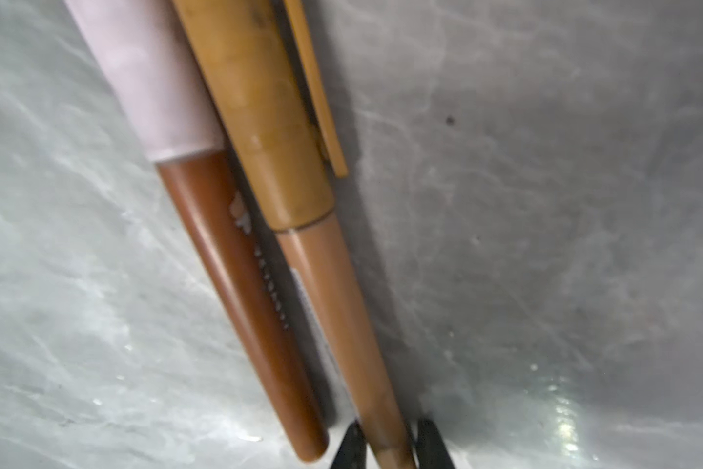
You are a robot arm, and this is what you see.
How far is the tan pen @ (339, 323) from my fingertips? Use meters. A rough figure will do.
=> ~0.05 meters
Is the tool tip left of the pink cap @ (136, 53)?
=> No
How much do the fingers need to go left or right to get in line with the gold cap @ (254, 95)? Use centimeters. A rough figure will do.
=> Left: 2 centimeters
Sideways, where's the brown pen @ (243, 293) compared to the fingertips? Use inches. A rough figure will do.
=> Left: 1 inch
